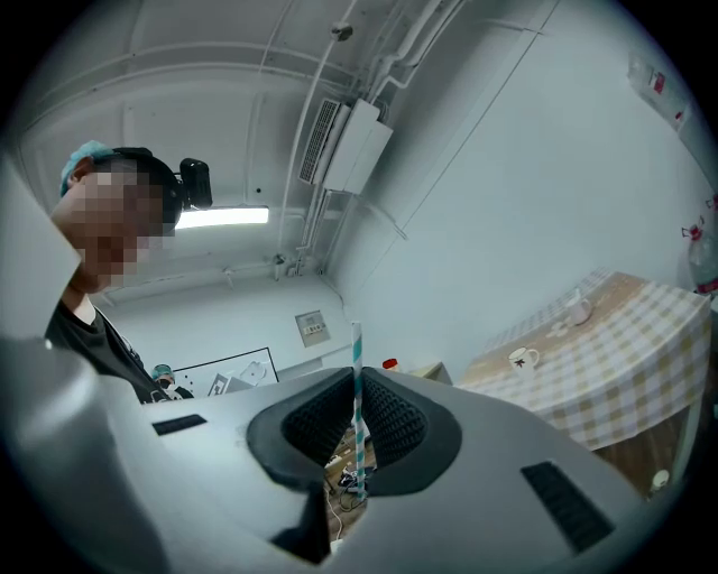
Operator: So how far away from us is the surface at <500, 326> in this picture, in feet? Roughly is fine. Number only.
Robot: 3
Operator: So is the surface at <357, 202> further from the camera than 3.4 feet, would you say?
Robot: yes
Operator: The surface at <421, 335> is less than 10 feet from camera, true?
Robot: yes
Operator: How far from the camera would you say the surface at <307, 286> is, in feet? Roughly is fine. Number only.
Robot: 9
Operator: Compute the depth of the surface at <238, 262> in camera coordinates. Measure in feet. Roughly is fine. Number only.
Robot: 7
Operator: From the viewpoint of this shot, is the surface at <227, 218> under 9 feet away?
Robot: yes
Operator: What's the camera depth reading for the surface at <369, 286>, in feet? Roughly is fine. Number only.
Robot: 7
